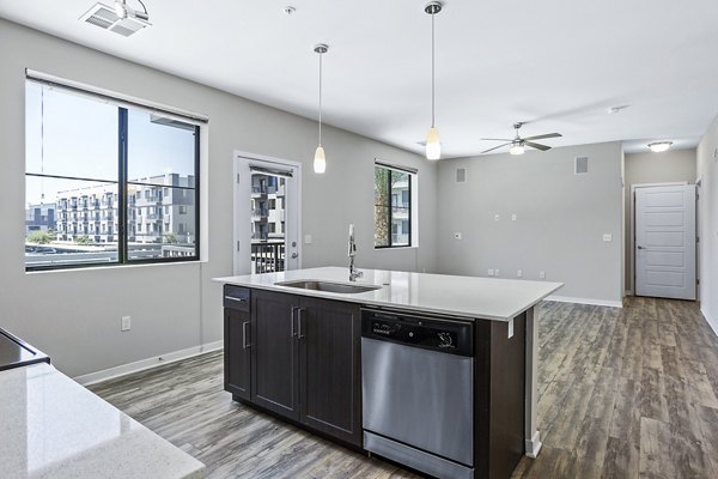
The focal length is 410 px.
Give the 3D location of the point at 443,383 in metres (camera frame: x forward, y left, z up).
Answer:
(1.95, -0.40, -0.69)

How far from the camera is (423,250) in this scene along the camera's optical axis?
8062 millimetres

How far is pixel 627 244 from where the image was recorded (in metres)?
7.81

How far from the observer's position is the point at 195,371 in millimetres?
3635

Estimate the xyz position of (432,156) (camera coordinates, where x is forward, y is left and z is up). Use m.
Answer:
(2.82, -0.51, 0.57)

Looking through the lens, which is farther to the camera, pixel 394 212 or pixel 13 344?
pixel 394 212

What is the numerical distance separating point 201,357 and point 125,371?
0.68 metres

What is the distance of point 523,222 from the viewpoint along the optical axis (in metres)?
7.55

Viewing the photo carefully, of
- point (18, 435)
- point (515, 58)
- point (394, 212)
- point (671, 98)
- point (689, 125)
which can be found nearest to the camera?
point (18, 435)

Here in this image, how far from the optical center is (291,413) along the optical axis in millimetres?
2588

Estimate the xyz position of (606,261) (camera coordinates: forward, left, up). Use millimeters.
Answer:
(6723, -4049, -363)

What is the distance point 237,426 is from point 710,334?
549cm

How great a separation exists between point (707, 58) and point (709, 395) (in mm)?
2780

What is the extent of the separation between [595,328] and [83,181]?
584 cm

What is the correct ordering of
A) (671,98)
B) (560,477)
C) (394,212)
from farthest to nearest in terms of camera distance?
(394,212)
(671,98)
(560,477)

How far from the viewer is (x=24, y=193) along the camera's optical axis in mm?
3004

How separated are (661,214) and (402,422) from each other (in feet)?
24.9

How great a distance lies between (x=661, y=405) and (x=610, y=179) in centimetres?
471

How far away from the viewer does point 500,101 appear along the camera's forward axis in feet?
15.4

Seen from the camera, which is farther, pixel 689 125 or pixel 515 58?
pixel 689 125

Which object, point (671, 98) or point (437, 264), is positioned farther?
point (437, 264)

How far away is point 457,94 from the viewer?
4.45 meters

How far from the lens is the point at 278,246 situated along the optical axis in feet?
16.6
